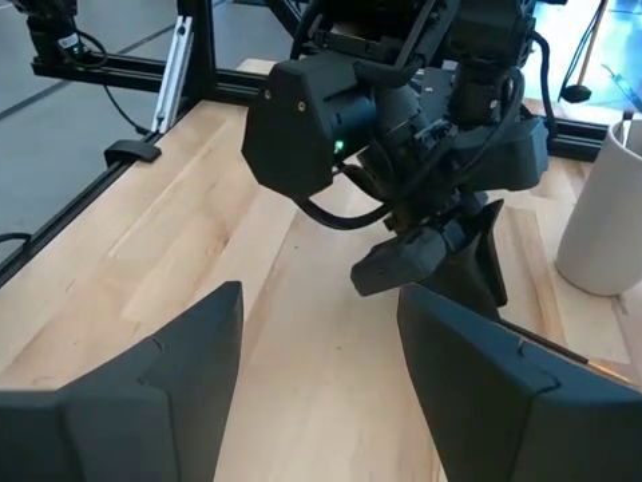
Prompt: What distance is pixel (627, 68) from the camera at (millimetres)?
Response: The camera is 3528mm from pixel (627, 68).

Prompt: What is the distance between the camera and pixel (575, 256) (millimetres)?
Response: Around 369mm.

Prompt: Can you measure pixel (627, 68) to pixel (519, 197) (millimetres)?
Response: Roughly 3949mm.

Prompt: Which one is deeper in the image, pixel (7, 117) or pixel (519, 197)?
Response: Pixel (7, 117) is deeper.

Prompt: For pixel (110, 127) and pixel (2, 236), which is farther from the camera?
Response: It's pixel (110, 127).

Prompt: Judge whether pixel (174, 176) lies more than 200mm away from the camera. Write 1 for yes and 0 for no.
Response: 1

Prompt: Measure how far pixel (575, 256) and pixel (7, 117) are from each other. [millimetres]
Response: Roughly 2641mm.

